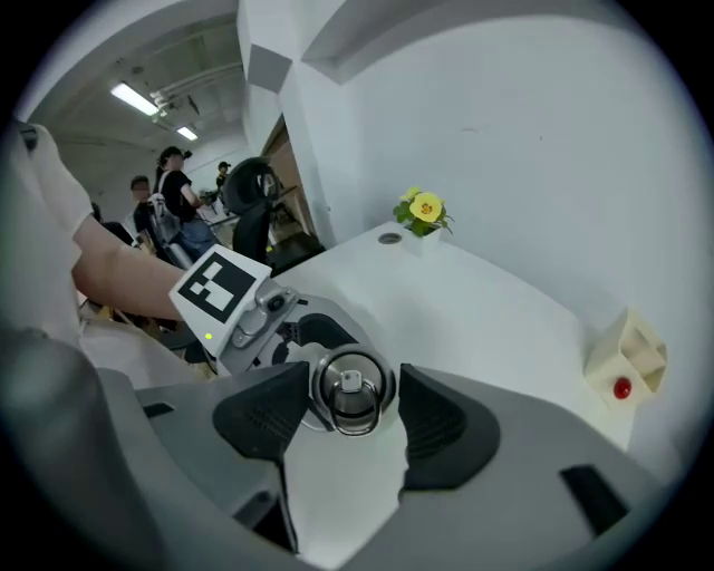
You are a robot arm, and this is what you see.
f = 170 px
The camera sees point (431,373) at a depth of 77 millimetres.
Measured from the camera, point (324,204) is 826 millimetres away.
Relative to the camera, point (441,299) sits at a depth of 296 millimetres.
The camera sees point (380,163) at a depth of 615 millimetres.
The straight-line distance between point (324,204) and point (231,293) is 816 millimetres.
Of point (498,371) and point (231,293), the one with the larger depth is point (498,371).
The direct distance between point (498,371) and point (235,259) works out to 358 millimetres.
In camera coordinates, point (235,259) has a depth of 142 millimetres.
